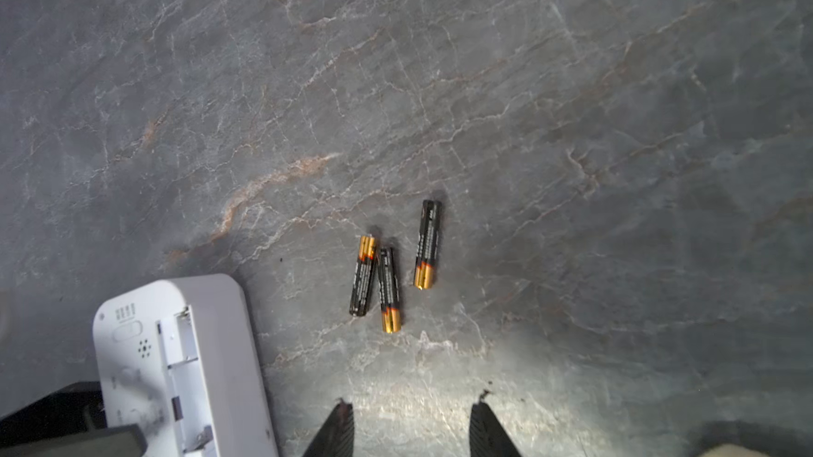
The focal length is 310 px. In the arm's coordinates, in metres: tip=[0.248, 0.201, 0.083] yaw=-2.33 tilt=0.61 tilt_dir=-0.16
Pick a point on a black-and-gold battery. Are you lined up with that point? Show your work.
Black-and-gold battery: pixel (364, 270)
Where the gripper would land if lowered straight down: (461, 355)
Error right in the picture ≈ -0.052 m
Error up in the picture ≈ 0.040 m
Picture right, in the arm's axes = (cos(yaw), sin(yaw)) = (cos(-2.33), sin(-2.33)) = (-0.688, -0.725)
Picture up, in the arm's axes = (-sin(yaw), cos(yaw)) = (0.725, -0.688)
Move = error right × picture right + error up × picture up = -0.052 × (-0.688, -0.725) + 0.040 × (0.725, -0.688) = (0.065, 0.010) m
Goal = tip + move = (0.248, 0.201) + (0.065, 0.010) = (0.313, 0.211) m
Distance to move = √(0.065² + 0.010²) = 0.066 m
Lined up (within 0.02 m)? 0.066 ≥ 0.02, so no
